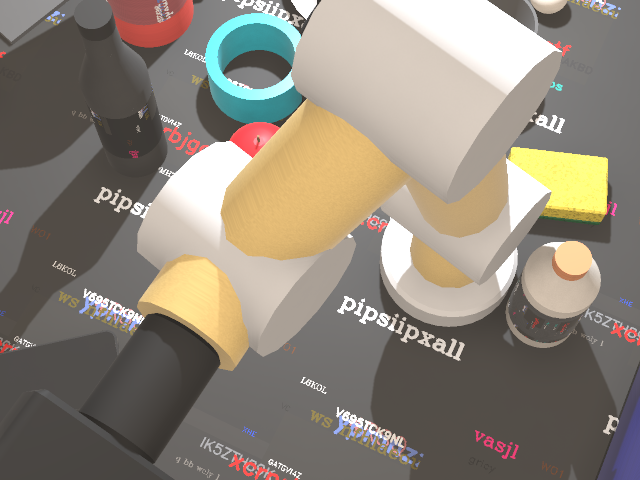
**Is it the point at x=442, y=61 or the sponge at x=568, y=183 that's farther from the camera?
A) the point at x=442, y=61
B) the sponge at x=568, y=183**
B) the sponge at x=568, y=183

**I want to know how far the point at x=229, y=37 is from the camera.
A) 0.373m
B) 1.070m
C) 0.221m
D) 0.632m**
B) 1.070m

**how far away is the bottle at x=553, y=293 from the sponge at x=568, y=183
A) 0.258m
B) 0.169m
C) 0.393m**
B) 0.169m

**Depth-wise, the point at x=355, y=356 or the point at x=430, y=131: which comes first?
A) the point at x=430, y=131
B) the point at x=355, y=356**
A) the point at x=430, y=131

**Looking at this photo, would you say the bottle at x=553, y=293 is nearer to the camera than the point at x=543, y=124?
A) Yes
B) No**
A) Yes

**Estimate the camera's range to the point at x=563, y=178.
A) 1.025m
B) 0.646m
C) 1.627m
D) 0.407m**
A) 1.025m

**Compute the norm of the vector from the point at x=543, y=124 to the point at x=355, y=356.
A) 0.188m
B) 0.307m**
B) 0.307m

